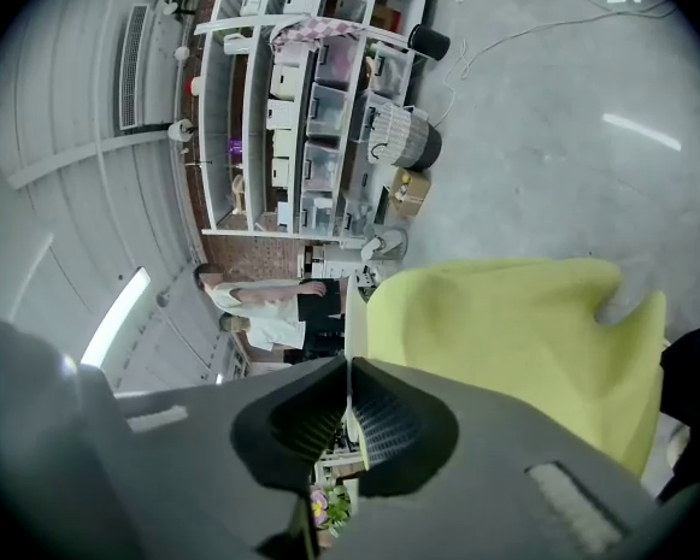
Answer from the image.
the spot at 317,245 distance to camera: 256.2cm
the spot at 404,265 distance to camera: 148.5cm
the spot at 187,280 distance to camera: 222.4cm
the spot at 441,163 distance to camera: 98.2cm
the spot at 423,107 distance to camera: 104.4cm
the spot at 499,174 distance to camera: 61.0cm
